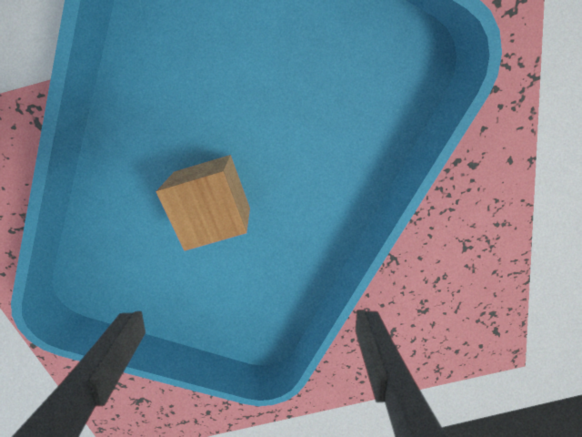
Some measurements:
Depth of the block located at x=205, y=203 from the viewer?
about 8 in

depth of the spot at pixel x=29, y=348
about 11 in

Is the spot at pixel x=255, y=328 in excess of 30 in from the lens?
no

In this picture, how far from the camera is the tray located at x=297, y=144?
about 9 in

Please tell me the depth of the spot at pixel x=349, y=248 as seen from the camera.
about 10 in

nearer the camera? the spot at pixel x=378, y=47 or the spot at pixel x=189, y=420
the spot at pixel x=378, y=47

